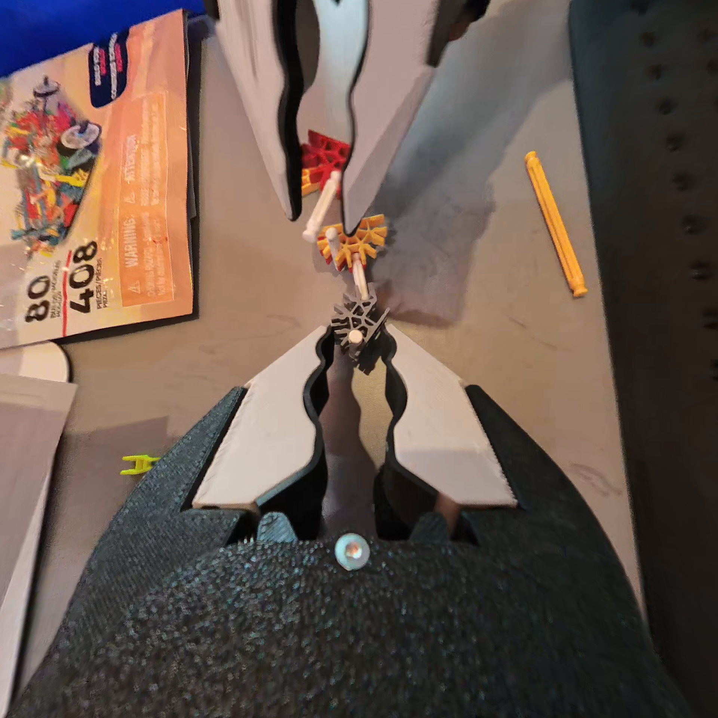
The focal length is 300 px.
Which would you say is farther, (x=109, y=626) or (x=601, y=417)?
(x=601, y=417)

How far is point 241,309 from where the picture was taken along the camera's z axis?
0.591 feet

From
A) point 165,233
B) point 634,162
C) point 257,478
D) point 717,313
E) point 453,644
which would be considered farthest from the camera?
point 165,233

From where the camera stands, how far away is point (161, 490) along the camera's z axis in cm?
6.5

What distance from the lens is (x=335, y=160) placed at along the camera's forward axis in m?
0.128

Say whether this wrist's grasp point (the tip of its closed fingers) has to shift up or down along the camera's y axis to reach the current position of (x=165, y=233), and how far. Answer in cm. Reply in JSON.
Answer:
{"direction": "up", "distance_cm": 6.2}

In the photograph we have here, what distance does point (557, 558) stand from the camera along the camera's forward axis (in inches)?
2.12

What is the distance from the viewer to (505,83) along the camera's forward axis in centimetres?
18.7

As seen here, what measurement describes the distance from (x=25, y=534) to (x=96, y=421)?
80 mm

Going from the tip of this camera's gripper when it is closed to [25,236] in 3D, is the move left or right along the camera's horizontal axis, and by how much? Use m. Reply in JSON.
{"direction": "left", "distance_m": 0.232}

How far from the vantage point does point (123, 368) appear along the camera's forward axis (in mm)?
183

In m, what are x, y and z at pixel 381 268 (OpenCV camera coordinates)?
(0.013, -0.052, 0.173)

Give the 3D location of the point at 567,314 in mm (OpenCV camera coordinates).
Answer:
(105, -22, 153)

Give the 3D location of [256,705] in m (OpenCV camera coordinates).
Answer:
(-0.013, 0.042, 0.037)

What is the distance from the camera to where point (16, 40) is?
0.238 m

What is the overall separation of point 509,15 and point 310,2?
163 millimetres

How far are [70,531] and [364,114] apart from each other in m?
0.247

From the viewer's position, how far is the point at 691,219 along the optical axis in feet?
0.439

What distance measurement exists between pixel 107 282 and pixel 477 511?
228mm

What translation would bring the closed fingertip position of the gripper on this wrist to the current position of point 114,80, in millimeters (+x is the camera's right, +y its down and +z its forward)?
(-177, -186, 67)

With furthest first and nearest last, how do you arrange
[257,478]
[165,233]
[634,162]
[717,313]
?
1. [165,233]
2. [634,162]
3. [717,313]
4. [257,478]

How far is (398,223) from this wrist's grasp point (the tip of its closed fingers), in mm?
73

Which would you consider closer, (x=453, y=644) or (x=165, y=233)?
(x=453, y=644)

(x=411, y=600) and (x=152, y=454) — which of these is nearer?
(x=411, y=600)

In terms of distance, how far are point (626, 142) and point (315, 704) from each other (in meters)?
0.234

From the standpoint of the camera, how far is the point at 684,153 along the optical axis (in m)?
0.140

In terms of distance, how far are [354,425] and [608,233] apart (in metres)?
0.160
